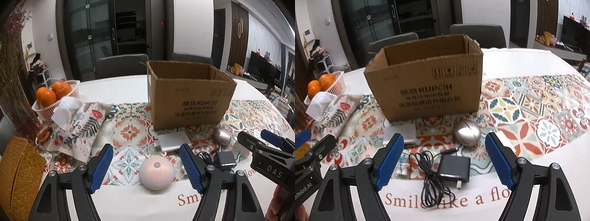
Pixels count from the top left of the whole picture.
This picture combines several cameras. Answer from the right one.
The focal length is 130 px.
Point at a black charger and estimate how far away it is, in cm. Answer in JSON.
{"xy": [454, 168], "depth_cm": 18.5}
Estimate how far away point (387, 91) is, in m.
0.243
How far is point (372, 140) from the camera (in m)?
0.271
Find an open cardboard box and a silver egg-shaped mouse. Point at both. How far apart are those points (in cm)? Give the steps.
Open cardboard box: at (425, 77), depth ≈ 22.9 cm
Silver egg-shaped mouse: at (467, 133), depth ≈ 23.4 cm
Difference across the image ≈ 12.8 cm
Depth difference = 23.4 − 22.9 = 0.5 cm
Total distance = √(difference across the image² + depth difference²) = √(12.8² + 0.5²) = 12.8 cm
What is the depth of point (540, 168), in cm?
6.1
